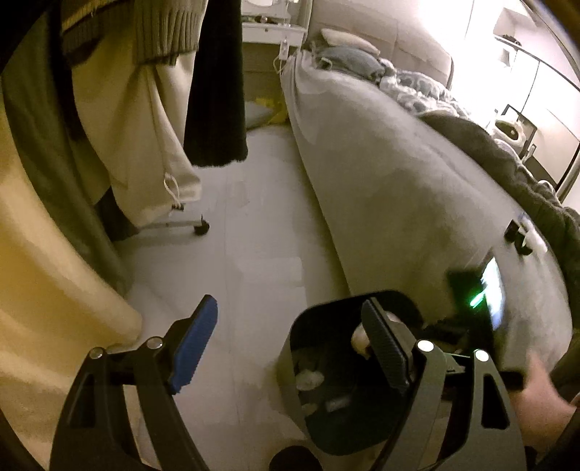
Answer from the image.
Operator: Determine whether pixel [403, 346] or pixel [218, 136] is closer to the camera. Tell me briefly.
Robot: Pixel [403, 346], I think.
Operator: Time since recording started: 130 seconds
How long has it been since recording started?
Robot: It has been 130 seconds since recording started.
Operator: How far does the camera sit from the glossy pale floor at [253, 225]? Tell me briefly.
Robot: The glossy pale floor at [253, 225] sits about 725 mm away.
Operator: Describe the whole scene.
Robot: This is a bedroom with a pale, shiny floor and a bed covered in grey bedding. Clothes hang on the left, and a dark round bin with a few light items in it stands beside the bed. Black gripper fingers reach in from the bottom edge, and a blurred hand or arm is visible at the lower right.
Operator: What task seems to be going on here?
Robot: Putting rubbish in a bin.
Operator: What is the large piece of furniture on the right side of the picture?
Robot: A bed.
